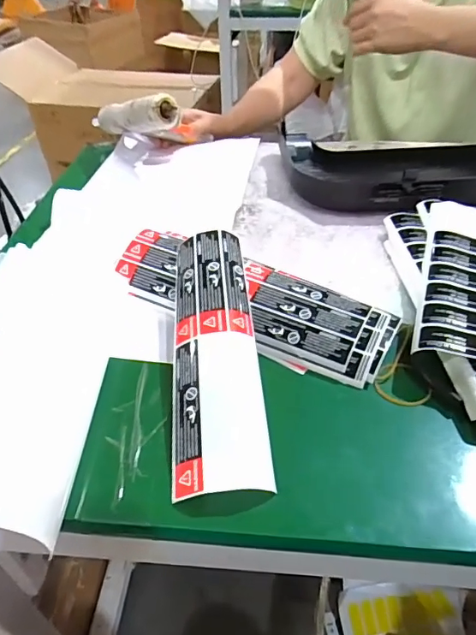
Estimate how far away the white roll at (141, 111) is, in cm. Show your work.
Opposite edges: (92, 125), (179, 107)
Real size ≈ 12.0 cm
Size in pixels = √((179 − 92)² + (125 − 107)²) = 89 px
Focal length ≈ 480 px
Distance = focal length × real size ÷ size in pixels = 480 × 12.0 ÷ 89 = 64.7 cm
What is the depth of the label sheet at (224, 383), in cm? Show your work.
Opposite edges: (199, 233), (226, 492)
Real size ≈ 20.4 cm
Size in pixels = √((226 − 199)² + (492 − 233)²) = 260 px
Distance = focal length × real size ÷ size in pixels = 480 × 20.4 ÷ 260 = 37.7 cm
